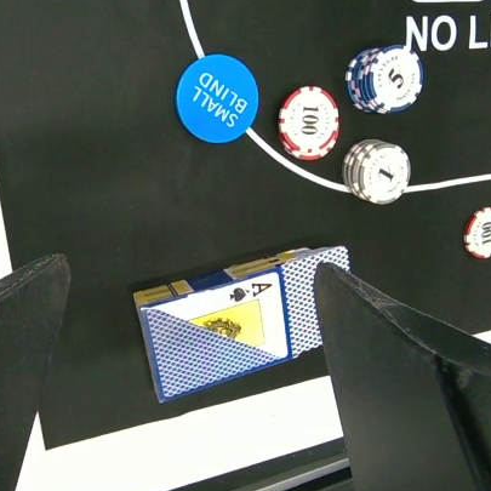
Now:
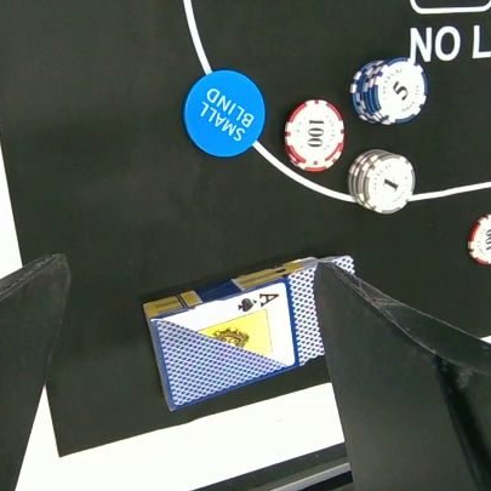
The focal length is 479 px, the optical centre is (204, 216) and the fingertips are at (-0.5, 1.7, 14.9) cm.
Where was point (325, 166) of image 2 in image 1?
[319, 155]
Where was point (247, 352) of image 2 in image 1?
[239, 344]
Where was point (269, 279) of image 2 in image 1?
[262, 268]
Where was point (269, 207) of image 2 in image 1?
[262, 196]
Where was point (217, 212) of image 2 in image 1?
[209, 200]
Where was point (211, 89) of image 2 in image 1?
[204, 73]
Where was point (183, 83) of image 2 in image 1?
[175, 66]
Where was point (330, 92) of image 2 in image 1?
[325, 79]
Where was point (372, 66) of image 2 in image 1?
[368, 53]
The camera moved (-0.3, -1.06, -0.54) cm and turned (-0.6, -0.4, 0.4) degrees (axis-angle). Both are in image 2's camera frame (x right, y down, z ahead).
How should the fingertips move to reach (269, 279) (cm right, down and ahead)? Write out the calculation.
In image 1: (262, 268)
Lens distortion: small
Without the rotation = (262, 268) rotated by (0.6, 0.4, -0.4) degrees = (266, 263)
Disparity in y = 263 - 279 = -16 px
Pixels from centre = 263 - 216 = 47 px
Depth = (focal length · move down - pixels from centre · move ahead) / disparity = (479 · (-1.06) - 47 · (-0.54)) / (-16) = (-507.74 - (-25.38)) / (-16) = -482.36 / (-16) = 30.1 cm
Right of the camera = (x - centre x) · depth / focal length = (269 - 204) · 30.1 / 479 = 4.1 cm
Down from the camera = (y - centre y) · depth / focal length = (279 - 216) · 30.1 / 479 = 4.0 cm
Offset = (right, down, depth) - fingertips = (4.1, 4.0, 30.1) - (-0.5, 1.7, 14.9) = (4.6, 2.3, 15.2) cm
Is that point where the fingertips would close? no
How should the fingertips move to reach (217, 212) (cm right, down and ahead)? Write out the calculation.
In image 1: (209, 200)
Lens distortion: small
Without the rotation = (209, 200) rotated by (0.6, 0.4, -0.4) degrees = (212, 195)
Disparity in y = 195 - 212 = -17 px
Pixels from centre = 195 - 216 = -21 px
Depth = (focal length · move down - pixels from centre · move ahead) / disparity = (479 · (-1.06) - (-21) · (-0.54)) / (-17) = (-507.74 - 11.34) / (-17) = -519.08 / (-17) = 30.5 cm
Right of the camera = (x - centre x) · depth / focal length = (217 - 204) · 30.5 / 479 = 0.8 cm
Down from the camera = (y - centre y) · depth / focal length = (212 - 216) · 30.5 / 479 = -0.3 cm
Offset = (right, down, depth) - fingertips = (0.8, -0.3, 30.5) - (-0.5, 1.7, 14.9) = (1.3, -2.0, 15.6) cm
Is that point where the fingertips would close? no
